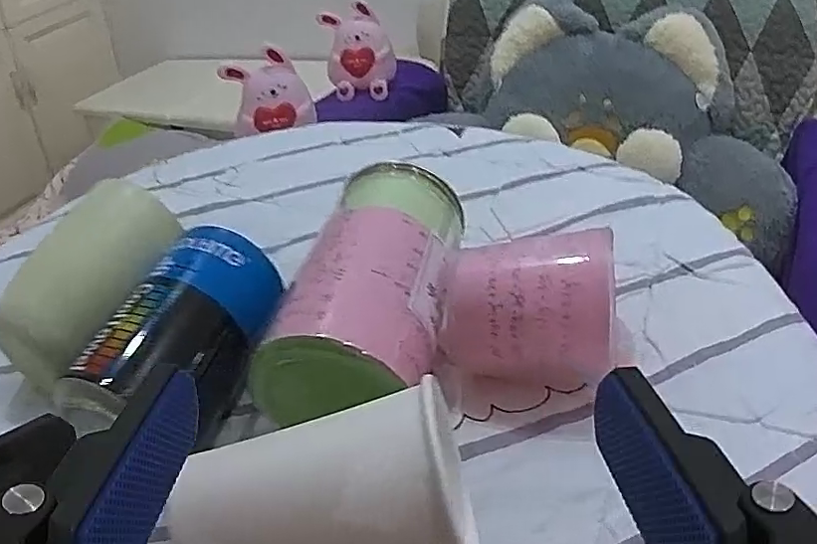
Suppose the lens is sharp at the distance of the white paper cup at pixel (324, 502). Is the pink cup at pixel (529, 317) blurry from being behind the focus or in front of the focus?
Behind the focus
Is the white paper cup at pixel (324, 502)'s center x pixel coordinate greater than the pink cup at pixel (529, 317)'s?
No
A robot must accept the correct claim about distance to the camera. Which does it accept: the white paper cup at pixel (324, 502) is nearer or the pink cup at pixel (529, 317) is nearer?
The white paper cup is nearer
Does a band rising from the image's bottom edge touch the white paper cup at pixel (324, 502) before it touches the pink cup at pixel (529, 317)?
Yes
